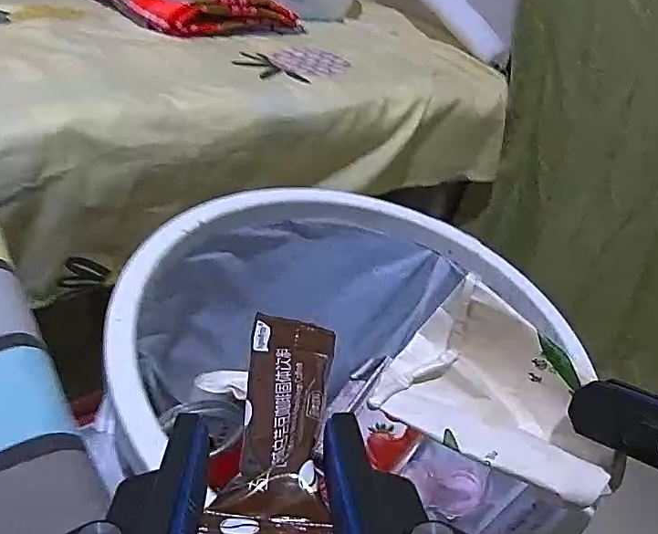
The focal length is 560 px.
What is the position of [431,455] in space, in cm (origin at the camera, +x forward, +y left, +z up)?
(34.1, -6.7, -11.9)

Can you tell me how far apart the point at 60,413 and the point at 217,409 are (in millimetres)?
90

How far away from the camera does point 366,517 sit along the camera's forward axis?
0.085 m

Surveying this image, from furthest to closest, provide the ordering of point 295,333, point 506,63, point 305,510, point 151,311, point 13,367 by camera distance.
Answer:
point 506,63 > point 151,311 > point 13,367 > point 295,333 > point 305,510

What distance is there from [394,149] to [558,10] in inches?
16.94

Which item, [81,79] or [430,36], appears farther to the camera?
[430,36]

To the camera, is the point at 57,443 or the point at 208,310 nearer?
the point at 57,443

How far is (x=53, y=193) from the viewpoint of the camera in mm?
493

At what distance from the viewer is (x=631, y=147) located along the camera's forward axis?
864 mm

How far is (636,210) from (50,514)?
0.994 meters

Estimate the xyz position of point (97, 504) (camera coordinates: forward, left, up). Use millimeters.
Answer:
(161, 75, -78)

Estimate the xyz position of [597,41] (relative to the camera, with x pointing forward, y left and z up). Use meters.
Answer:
(0.842, -0.473, 0.389)

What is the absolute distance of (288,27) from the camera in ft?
2.918

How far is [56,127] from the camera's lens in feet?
1.582

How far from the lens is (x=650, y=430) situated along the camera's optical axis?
0.142m

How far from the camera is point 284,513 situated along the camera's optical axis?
4.30 inches

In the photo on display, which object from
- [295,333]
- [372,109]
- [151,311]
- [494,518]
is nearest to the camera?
[295,333]

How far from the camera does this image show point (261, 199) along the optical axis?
31.6cm

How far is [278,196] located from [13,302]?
162mm

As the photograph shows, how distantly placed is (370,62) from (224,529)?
33.24 inches

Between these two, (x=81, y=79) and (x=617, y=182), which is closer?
(x=81, y=79)

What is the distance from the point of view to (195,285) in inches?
11.72

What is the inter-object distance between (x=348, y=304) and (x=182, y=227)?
12.3 centimetres
